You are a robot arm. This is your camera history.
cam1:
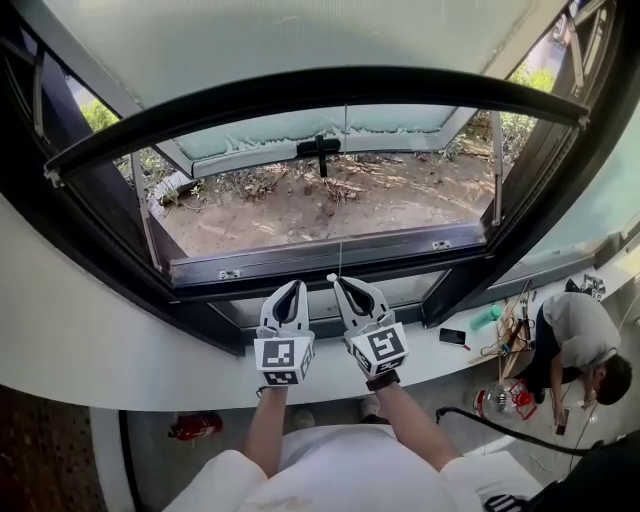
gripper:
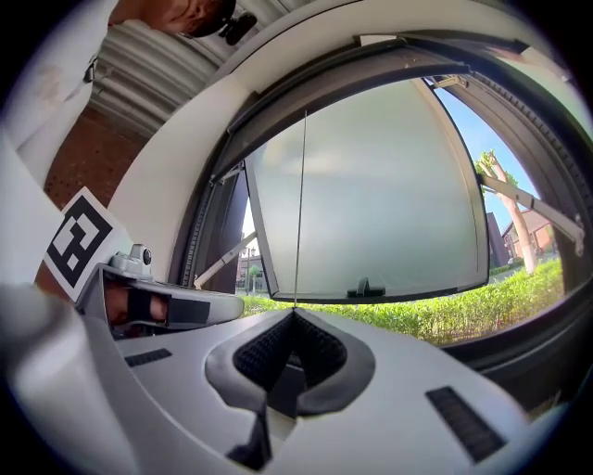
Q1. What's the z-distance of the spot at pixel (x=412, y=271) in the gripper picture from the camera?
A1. 339mm.

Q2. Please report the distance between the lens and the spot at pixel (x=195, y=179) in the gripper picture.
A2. 457mm.

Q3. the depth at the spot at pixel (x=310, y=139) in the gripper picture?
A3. 470mm.

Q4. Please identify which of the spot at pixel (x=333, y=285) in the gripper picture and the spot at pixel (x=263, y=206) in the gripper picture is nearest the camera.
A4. The spot at pixel (x=333, y=285) in the gripper picture.

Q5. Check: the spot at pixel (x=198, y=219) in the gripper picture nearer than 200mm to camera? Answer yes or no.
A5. No.

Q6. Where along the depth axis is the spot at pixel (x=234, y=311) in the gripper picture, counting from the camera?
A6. 121mm.

